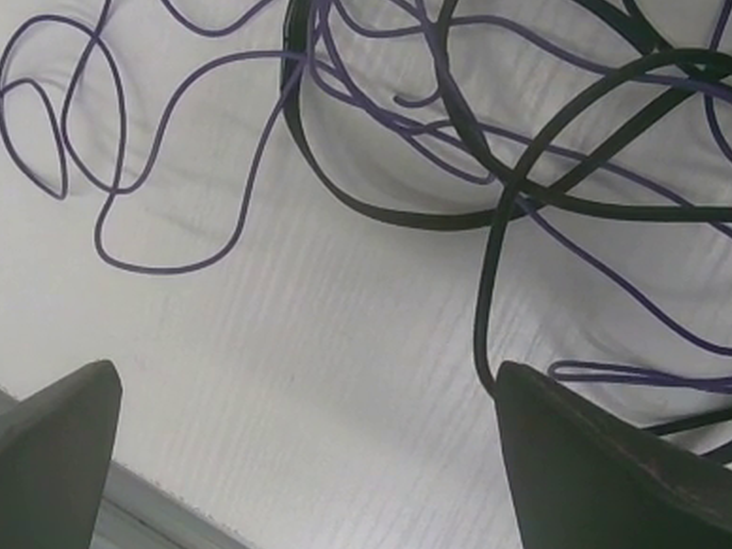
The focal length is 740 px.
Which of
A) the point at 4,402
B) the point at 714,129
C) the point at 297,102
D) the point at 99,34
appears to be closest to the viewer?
the point at 714,129

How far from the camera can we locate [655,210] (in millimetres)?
203

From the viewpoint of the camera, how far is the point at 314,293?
0.248m

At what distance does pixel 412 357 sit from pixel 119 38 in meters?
0.149

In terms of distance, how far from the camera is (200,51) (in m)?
0.245

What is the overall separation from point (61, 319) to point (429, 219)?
0.514ft

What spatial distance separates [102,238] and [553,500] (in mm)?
207

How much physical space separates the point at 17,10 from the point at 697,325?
0.253 meters

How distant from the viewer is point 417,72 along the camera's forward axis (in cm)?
22.4

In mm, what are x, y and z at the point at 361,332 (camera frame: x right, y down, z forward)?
(-1, 19, 246)

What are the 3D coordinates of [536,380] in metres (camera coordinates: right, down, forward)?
(0.031, 0.019, 0.135)

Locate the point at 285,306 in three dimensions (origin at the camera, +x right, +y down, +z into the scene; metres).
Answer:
(-0.027, 0.010, 0.253)

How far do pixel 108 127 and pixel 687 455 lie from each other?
8.86 inches

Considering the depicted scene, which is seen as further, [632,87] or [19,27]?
[19,27]

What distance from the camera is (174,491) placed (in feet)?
0.937

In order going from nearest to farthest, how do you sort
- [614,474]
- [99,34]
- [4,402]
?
[614,474] → [99,34] → [4,402]

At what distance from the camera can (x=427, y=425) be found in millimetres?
245

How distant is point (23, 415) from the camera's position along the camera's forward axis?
4.29 inches

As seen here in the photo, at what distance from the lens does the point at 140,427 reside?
0.284 m

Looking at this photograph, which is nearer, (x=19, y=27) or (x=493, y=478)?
(x=493, y=478)

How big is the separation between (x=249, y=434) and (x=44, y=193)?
122 mm

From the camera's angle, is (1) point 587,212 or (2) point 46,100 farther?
(2) point 46,100

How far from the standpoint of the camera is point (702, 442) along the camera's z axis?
0.714ft
